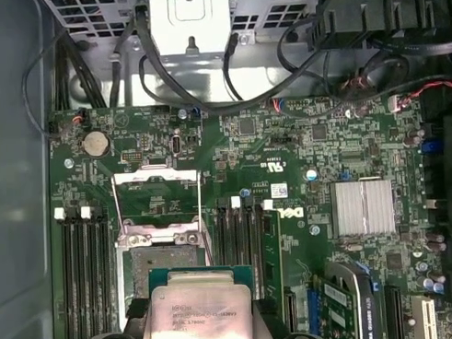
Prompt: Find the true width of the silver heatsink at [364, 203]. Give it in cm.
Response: 4.6 centimeters

